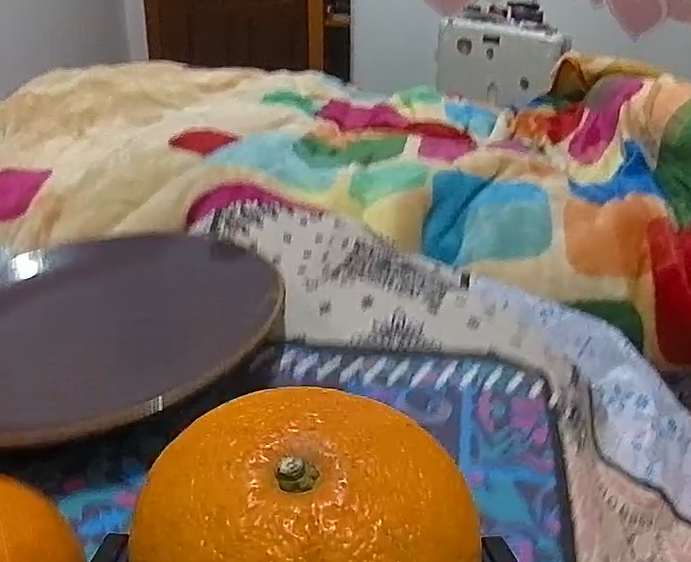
Going straight from the surface at [21, 198] to the colourful quilt @ [412, 187] covers 40.9 centimeters.
Comparing how far the colourful quilt @ [412, 187] and the dark purple plate @ [89, 349] are from the camera, the farther is the colourful quilt.
The surface at [190, 283] sits 30.4 centimeters from the camera.
The camera is separated from the surface at [21, 198] by 57.5 centimeters.
